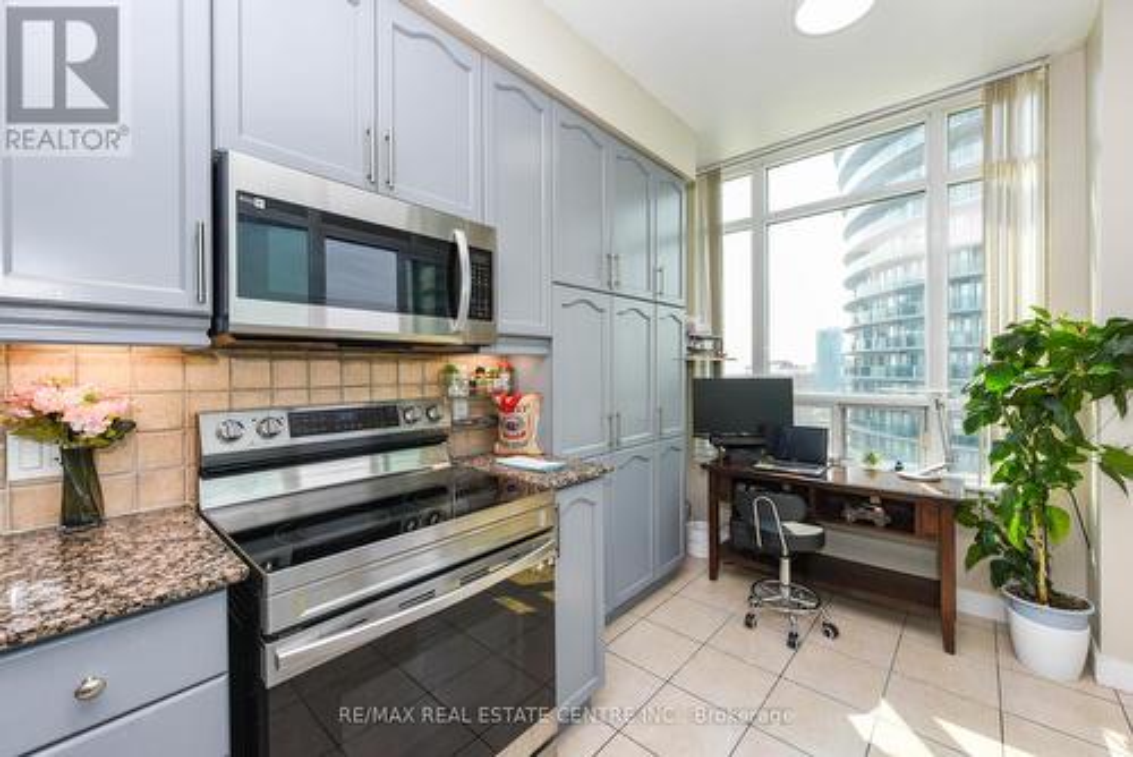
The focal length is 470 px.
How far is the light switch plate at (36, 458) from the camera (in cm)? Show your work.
Edge pixels: (5, 459), (60, 459)
Real span ~ 13.5 cm
Span in the image = 60 - 5 = 55 px
Distance from the camera = focal length * real span / span in the image = 470 * 13.5 / 55 = 115.4 cm
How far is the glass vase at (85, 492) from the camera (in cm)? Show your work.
Edge pixels: (82, 446), (82, 528)
Real span ~ 20.1 cm
Span in the image = 528 - 446 = 82 px
Distance from the camera = focal length * real span / span in the image = 470 * 20.1 / 82 = 115.2 cm
